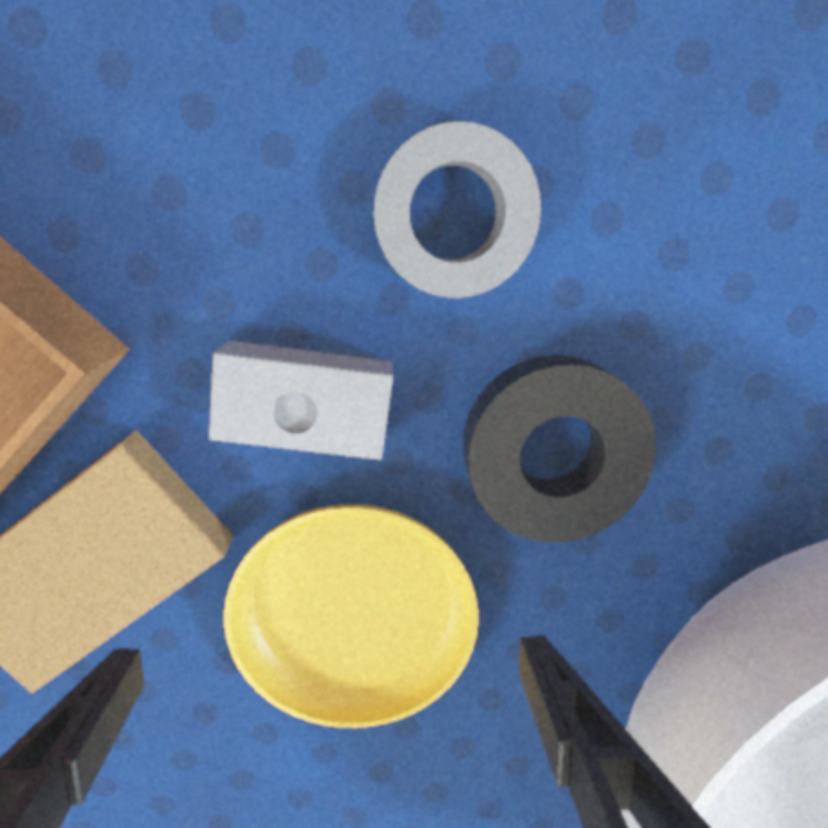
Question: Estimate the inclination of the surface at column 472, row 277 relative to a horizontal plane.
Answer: 0 degrees

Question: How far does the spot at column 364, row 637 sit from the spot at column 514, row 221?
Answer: 18cm

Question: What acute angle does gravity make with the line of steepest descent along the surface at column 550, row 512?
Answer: 90 degrees

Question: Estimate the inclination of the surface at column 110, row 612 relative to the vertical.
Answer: 90 degrees

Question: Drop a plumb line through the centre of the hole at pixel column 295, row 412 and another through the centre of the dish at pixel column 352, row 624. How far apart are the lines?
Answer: 9cm

